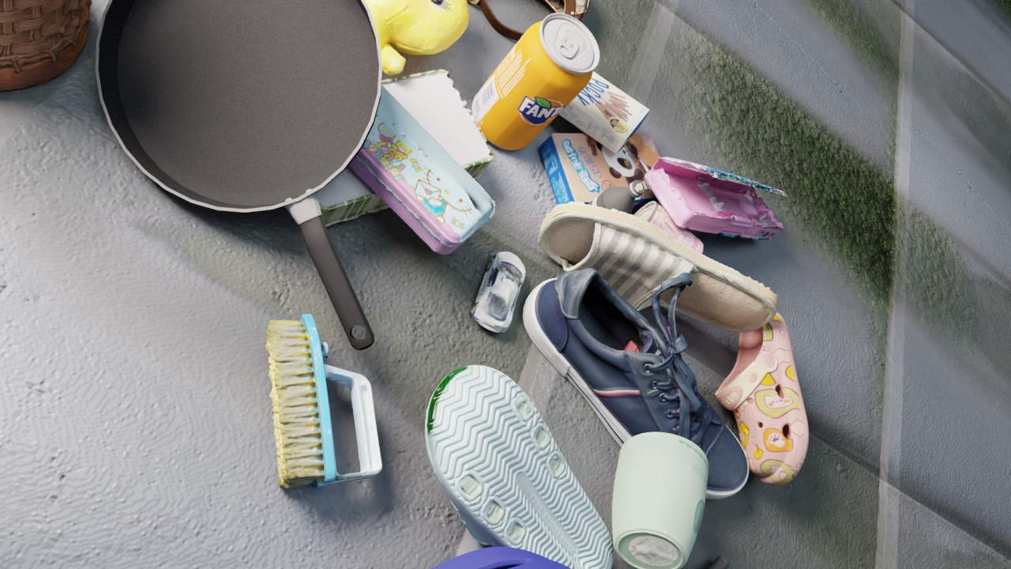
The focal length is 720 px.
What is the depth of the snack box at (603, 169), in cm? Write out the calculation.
Opposite edges: (539, 155), (659, 156)
Real span parallel to the image plane ≈ 13.8 cm
Span in the image = sqrt((659 - 539)^2 + (156 - 155)^2) = 120 px
Distance = focal length * real span / span in the image = 720 * 13.8 / 120 = 82.8 cm
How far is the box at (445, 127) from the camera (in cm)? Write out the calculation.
Opposite edges: (315, 197), (483, 136)
Real span parallel to the image plane ≈ 16.9 cm
Span in the image = sqrt((483 - 315)^2 + (197 - 136)^2) = 179 px
Distance = focal length * real span / span in the image = 720 * 16.9 / 179 = 68.0 cm
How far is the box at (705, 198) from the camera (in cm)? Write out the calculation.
Opposite edges: (648, 185), (776, 217)
Real span parallel to the image plane ≈ 15.4 cm
Span in the image = sqrt((776 - 648)^2 + (217 - 185)^2) = 132 px
Distance = focal length * real span / span in the image = 720 * 15.4 / 132 = 84.0 cm
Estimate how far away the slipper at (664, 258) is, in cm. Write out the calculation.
Opposite edges: (545, 214), (759, 328)
Real span parallel to the image plane ≈ 25.1 cm
Span in the image = sqrt((759 - 545)^2 + (328 - 214)^2) = 242 px
Distance = focal length * real span / span in the image = 720 * 25.1 / 242 = 74.7 cm
